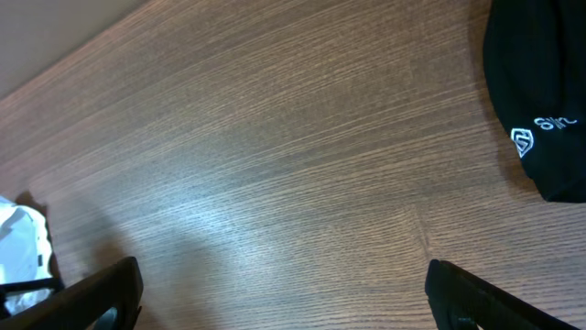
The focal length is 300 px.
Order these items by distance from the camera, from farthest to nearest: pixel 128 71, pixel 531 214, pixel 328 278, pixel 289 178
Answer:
pixel 128 71 > pixel 289 178 > pixel 328 278 > pixel 531 214

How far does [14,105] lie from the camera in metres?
0.402

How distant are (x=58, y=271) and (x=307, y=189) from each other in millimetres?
310

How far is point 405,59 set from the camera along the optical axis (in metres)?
0.220

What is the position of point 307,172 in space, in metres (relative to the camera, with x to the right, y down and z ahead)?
(0.014, 0.007, 0.238)

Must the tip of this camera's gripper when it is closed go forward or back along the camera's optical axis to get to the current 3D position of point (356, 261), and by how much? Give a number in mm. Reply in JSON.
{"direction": "forward", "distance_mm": 122}

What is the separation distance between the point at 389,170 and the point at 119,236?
0.896 ft

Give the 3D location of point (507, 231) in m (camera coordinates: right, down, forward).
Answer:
(0.137, 0.043, 0.185)

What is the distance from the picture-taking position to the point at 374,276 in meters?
0.211

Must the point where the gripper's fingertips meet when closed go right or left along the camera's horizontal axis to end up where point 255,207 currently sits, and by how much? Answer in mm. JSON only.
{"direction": "left", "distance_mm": 29}

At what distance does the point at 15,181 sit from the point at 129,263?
429 mm

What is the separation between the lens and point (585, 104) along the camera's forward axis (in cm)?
17.1

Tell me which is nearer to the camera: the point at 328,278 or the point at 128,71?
the point at 328,278

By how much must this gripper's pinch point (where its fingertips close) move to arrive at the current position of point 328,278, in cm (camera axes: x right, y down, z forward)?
(2.9, 5.1, 12.8)

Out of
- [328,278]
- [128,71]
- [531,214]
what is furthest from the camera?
[128,71]

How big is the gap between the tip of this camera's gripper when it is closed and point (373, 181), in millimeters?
140

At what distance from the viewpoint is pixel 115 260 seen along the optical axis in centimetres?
30.3

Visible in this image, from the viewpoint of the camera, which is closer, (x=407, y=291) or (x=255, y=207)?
(x=407, y=291)

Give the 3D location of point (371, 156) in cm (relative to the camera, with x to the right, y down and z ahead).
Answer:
(6.0, -0.6, 22.1)

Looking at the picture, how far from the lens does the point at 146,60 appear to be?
31.9 cm

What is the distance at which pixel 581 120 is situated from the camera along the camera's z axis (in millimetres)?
171

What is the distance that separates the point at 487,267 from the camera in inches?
7.37

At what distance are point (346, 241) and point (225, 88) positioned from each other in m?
0.173

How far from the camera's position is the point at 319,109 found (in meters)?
0.240

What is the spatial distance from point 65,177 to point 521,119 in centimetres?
44.0

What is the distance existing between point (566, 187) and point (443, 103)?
0.085 m

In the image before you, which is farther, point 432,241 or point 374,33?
point 374,33
